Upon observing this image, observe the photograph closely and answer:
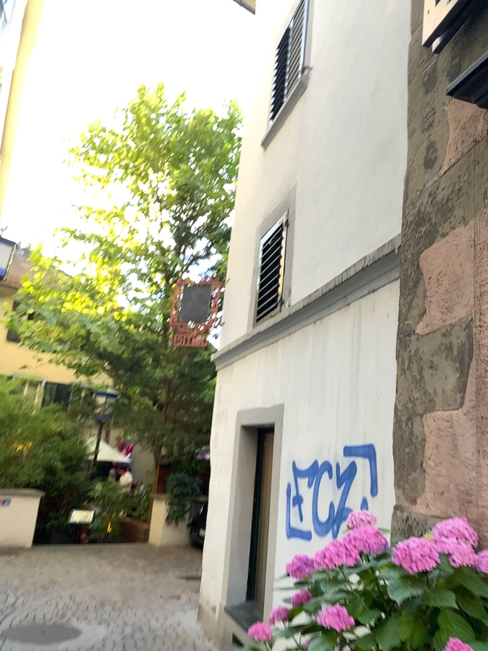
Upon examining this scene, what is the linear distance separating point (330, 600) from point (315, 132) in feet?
13.2

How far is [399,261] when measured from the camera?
7.71 ft

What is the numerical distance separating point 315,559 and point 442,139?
164cm

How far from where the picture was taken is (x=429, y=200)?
2.21 metres

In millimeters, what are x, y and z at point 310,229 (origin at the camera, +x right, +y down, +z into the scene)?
(548, -732, 4441)

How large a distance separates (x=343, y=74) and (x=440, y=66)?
2129 mm

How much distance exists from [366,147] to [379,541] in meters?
2.73

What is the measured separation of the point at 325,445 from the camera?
3.52 m

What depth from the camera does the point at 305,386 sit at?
401 cm

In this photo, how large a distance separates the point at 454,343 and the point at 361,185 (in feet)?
6.46

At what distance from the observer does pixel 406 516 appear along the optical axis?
195cm

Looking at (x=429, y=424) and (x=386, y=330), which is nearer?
(x=429, y=424)

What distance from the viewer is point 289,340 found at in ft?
14.6

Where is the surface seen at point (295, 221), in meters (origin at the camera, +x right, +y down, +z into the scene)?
(0.47, -0.88, 4.93)

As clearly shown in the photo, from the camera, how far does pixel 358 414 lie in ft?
10.3

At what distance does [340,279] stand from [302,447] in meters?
1.26

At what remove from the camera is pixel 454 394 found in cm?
181

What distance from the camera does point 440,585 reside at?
129cm

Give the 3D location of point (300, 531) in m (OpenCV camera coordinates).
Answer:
(0.39, 1.44, 3.69)
